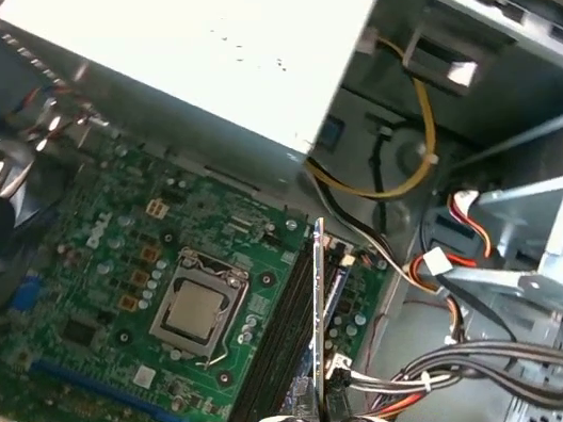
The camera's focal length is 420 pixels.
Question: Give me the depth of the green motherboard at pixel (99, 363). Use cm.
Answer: It's 29.0 cm away.

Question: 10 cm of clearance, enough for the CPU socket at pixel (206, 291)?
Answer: yes

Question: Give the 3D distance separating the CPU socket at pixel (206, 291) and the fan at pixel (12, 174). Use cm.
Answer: I'd say 13.8 cm.

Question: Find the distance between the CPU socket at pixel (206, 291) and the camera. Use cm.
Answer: It's 29.5 cm away.

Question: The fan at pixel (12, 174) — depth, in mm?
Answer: About 204 mm.

